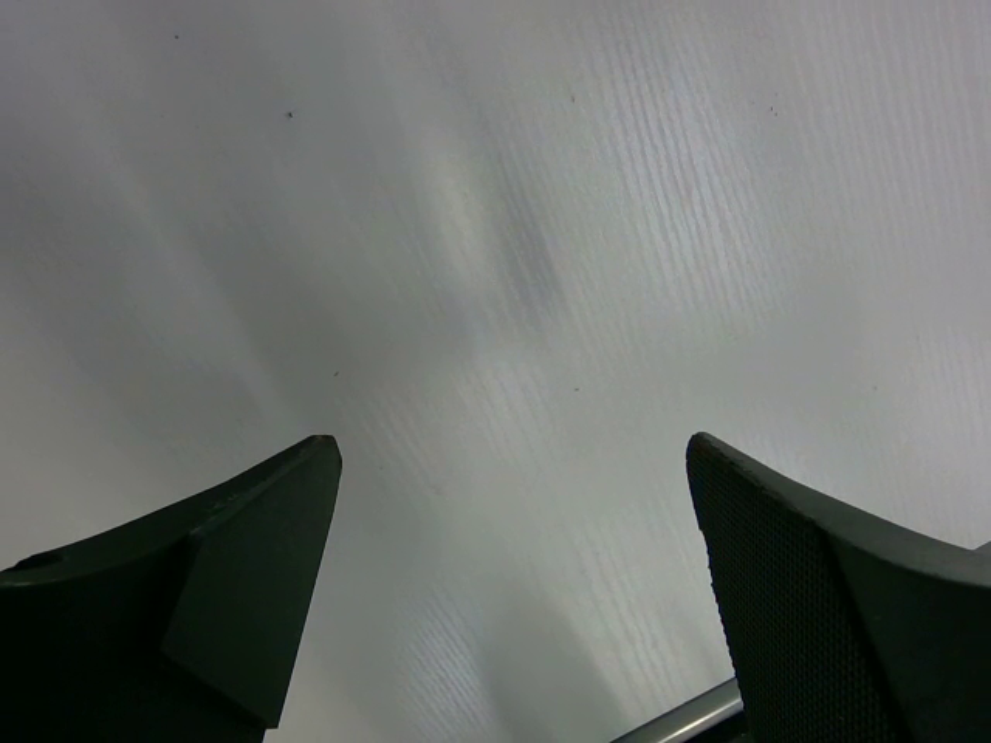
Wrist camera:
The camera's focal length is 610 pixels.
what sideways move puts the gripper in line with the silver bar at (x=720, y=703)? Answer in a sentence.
The side offset from the fingertips to the silver bar at (x=720, y=703) works out to 10.5 centimetres right.
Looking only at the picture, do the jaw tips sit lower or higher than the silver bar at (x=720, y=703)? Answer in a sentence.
In the picture, the jaw tips appear higher than the silver bar at (x=720, y=703).
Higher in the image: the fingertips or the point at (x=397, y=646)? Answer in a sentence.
The fingertips are higher in the image.
